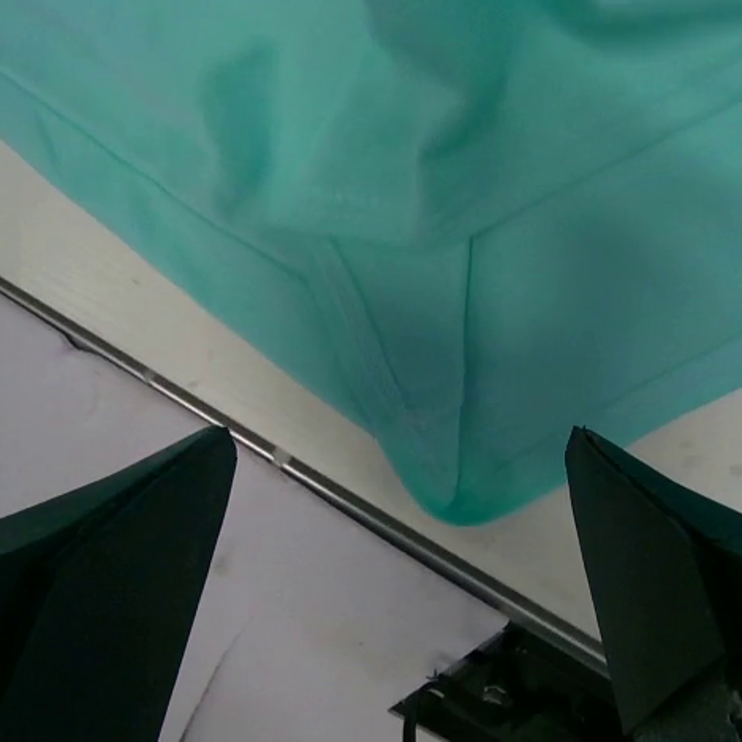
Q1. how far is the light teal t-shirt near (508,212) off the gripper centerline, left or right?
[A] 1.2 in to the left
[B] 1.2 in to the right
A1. B

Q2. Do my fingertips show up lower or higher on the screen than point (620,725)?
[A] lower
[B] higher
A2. B

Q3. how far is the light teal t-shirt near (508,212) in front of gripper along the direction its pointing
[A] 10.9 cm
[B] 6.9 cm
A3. B

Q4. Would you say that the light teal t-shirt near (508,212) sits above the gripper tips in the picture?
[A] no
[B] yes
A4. B

